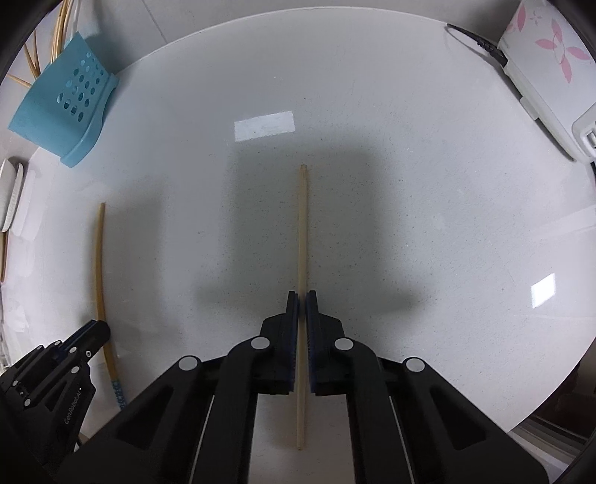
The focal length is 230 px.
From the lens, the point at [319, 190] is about 0.14 metres away.
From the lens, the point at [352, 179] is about 0.14 metres away.
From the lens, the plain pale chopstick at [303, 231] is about 0.14 metres away.
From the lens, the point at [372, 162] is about 0.14 metres away.
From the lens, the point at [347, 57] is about 0.16 metres away.
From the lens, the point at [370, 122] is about 0.15 metres away.
